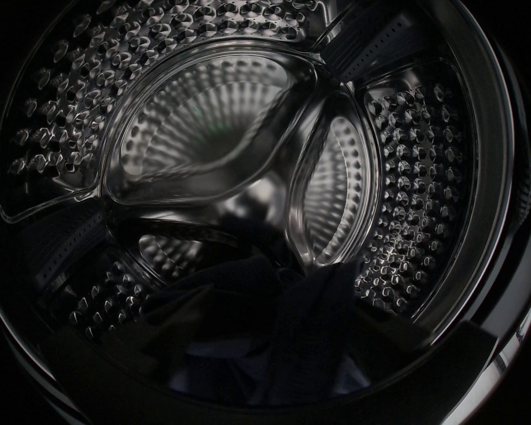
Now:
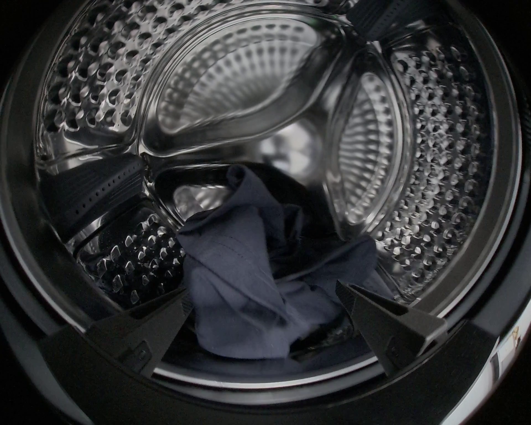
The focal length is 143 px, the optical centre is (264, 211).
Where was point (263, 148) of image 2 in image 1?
[226, 203]
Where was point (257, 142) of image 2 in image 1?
[221, 199]
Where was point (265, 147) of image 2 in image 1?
[228, 202]
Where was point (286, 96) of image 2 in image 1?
[249, 148]
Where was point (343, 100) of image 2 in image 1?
[310, 148]
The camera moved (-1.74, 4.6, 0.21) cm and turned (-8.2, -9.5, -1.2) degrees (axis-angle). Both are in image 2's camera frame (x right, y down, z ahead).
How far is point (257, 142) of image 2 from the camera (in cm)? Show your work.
Same point in image 1: (221, 199)
Lens distortion: small
Without the rotation = (221, 199) rotated by (8.2, 9.5, 1.2) degrees = (246, 178)
Shift in y = 178 - 142 = 36 px
Pixels from centre = 178 - 211 = -33 px
Depth = (focal length * move down - pixels from centre * move ahead) / shift = (143 * 4.6 - (-33) * 0.21) / 36 = (657.8 - (-6.93)) / 36 = 664.73 / 36 = 18.5 cm
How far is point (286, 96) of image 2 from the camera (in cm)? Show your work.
Same point in image 1: (249, 148)
Lens distortion: too large to triangulate
Depth ~ 15.3 cm
